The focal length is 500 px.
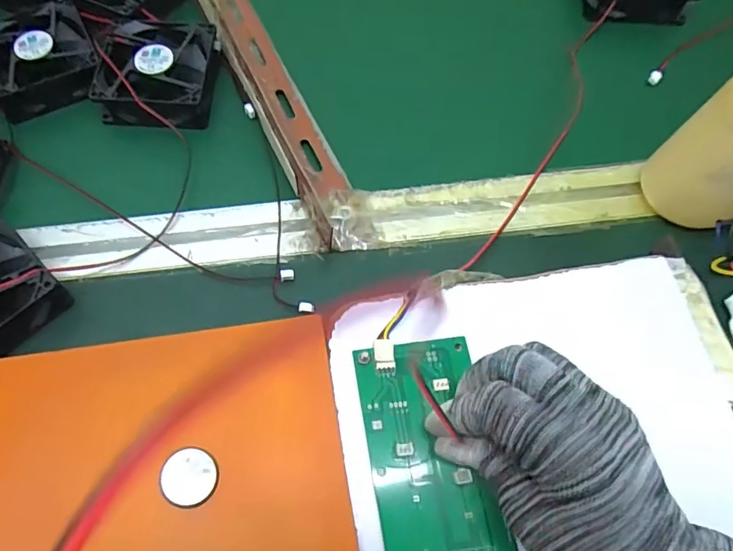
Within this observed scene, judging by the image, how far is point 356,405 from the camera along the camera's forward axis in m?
0.271

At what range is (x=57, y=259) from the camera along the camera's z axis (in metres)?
0.313

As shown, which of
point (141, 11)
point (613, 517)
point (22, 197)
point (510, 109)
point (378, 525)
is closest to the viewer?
point (613, 517)

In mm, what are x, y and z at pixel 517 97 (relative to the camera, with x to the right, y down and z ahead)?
(162, -192, 596)

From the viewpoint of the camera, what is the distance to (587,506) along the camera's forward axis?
0.650 feet

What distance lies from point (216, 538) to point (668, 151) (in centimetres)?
36.0

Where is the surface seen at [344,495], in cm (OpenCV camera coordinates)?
(-1.2, 11.5, 25.1)

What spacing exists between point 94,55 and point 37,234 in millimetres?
145

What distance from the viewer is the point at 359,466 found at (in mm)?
257

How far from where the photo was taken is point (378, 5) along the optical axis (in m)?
0.563

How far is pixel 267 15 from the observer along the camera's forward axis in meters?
0.527

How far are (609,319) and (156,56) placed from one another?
0.358m

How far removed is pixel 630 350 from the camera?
31.3cm

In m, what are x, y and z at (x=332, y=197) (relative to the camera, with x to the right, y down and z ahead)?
(-0.025, -0.051, 0.347)

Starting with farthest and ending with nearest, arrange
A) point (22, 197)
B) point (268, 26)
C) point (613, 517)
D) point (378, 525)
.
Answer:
point (268, 26)
point (22, 197)
point (378, 525)
point (613, 517)

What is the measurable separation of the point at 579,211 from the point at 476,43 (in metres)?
0.301

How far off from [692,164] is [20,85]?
0.454 m

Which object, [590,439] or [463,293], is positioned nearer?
[590,439]

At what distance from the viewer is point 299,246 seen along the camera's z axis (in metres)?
0.334

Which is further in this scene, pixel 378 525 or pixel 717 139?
pixel 717 139

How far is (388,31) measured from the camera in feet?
1.888

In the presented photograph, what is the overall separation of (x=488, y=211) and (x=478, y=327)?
3.48 inches

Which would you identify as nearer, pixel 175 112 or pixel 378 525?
pixel 378 525
